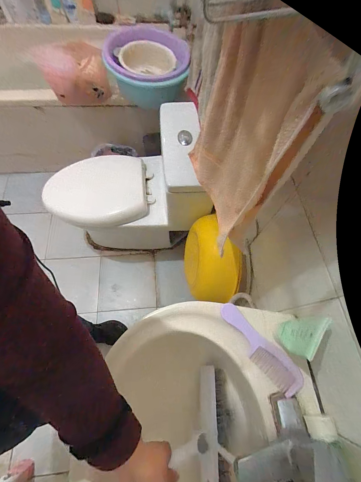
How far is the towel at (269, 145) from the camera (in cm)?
37.5
